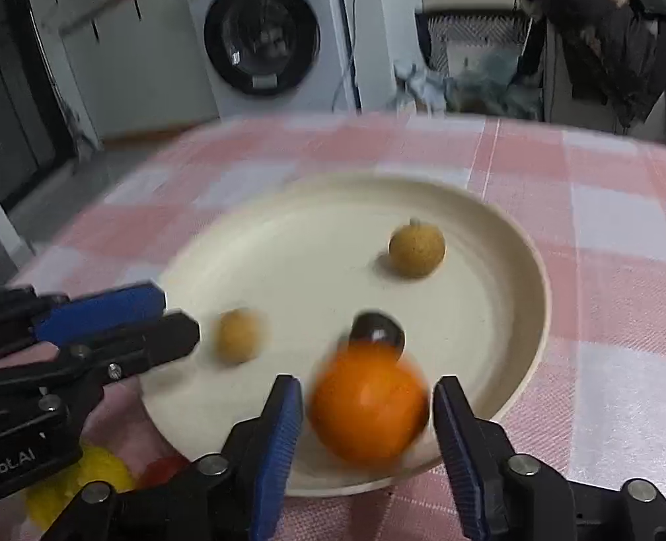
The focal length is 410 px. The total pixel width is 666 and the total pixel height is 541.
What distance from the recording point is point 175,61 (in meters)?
1.829

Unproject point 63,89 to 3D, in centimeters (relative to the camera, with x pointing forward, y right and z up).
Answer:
(207.1, -182.4, 122.1)

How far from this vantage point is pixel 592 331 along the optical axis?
16.5 cm

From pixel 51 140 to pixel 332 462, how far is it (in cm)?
285.3

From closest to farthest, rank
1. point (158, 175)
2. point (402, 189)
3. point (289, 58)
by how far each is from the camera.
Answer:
point (402, 189) → point (158, 175) → point (289, 58)

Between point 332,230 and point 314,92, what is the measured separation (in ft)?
4.589

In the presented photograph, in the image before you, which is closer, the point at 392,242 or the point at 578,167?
the point at 392,242

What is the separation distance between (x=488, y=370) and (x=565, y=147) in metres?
0.250

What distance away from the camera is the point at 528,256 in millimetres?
179

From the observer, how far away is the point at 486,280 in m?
0.199

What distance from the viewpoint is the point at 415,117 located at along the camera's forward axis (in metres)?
0.393

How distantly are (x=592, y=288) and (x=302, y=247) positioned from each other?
0.558ft

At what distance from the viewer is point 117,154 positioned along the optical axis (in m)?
2.285

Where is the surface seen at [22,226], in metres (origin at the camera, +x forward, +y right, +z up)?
(1.902, -1.885, 0.285)

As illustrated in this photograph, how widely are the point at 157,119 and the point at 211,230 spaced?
2.310m

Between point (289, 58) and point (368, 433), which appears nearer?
point (368, 433)

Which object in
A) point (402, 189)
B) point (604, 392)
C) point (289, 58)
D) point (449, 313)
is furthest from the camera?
point (289, 58)

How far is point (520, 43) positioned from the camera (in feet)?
4.773

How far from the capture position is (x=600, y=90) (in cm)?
77.1

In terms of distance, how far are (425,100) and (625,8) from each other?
86.0 centimetres

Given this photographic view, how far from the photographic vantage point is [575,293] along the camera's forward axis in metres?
0.185

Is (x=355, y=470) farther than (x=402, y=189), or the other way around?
(x=402, y=189)

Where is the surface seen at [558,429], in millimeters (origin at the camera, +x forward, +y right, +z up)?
(135, 90, -64)
